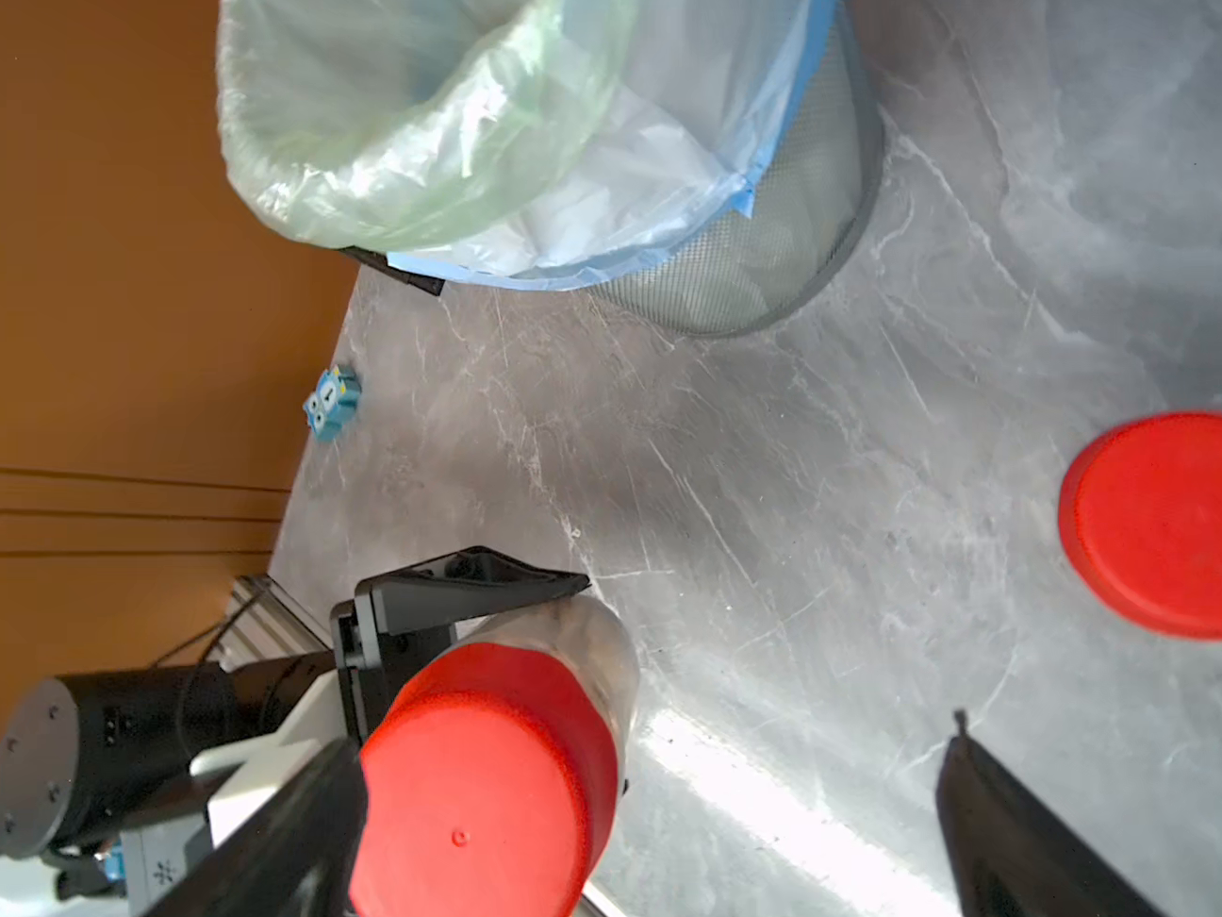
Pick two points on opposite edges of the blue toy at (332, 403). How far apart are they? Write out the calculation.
True size ≈ 7.5 cm
Endpoints: (313, 433), (353, 371)
Size in pixels = √((353 − 313)² + (433 − 371)²) = 74 px
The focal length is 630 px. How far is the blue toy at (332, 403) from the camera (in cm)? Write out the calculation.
Depth = focal length × true size ÷ size in pixels = 630 × 7.5 ÷ 74 = 63.9 cm
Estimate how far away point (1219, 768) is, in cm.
28.2
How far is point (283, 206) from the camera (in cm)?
22.9
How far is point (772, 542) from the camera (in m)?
0.409
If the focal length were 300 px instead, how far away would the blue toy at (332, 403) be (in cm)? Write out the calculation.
Depth = focal length × true size ÷ size in pixels = 300 × 7.5 ÷ 74 = 30.4 cm
